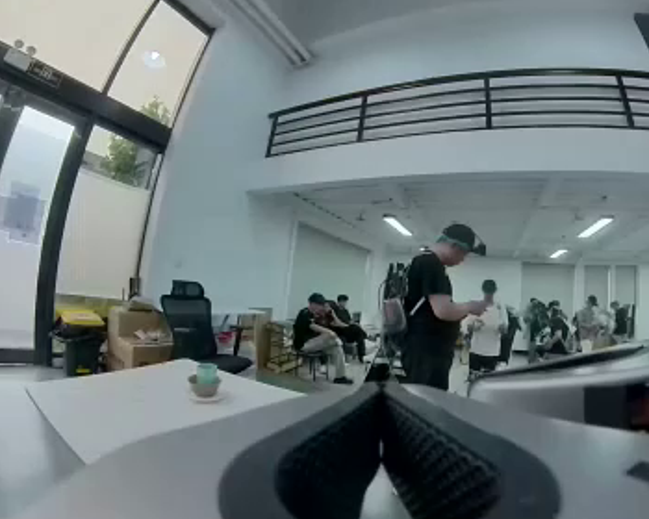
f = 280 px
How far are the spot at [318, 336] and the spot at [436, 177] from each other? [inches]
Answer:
~109.7 in
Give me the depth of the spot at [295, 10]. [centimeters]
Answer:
~353.0 cm
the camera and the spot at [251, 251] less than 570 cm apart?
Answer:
yes
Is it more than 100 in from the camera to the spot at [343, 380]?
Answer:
yes
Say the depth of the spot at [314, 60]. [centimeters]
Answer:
~395.5 cm
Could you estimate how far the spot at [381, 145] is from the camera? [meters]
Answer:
~2.898 m
